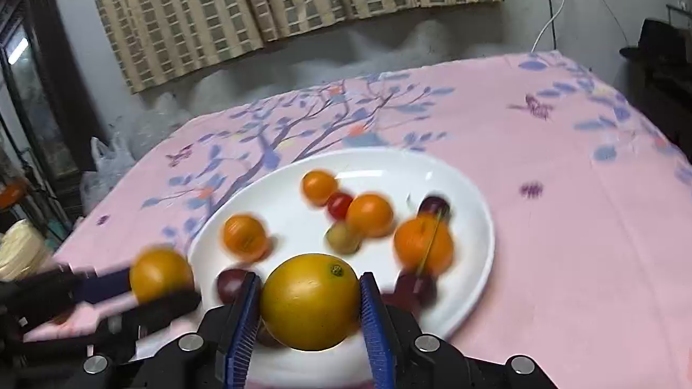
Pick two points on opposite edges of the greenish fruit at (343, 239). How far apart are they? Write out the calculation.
Real size ≈ 2.9 cm
Opposite edges: (330, 227), (356, 251)
Size in pixels = √((356 − 330)² + (251 − 227)²) = 35 px
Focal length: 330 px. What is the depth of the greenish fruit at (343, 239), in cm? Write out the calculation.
Distance = focal length × real size ÷ size in pixels = 330 × 2.9 ÷ 35 = 27.3 cm
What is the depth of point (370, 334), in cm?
9.7
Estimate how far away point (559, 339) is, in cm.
14.7
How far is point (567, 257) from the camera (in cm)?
18.7
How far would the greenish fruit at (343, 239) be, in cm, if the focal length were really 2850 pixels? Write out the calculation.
Distance = focal length × real size ÷ size in pixels = 2850 × 2.9 ÷ 35 = 236.1 cm
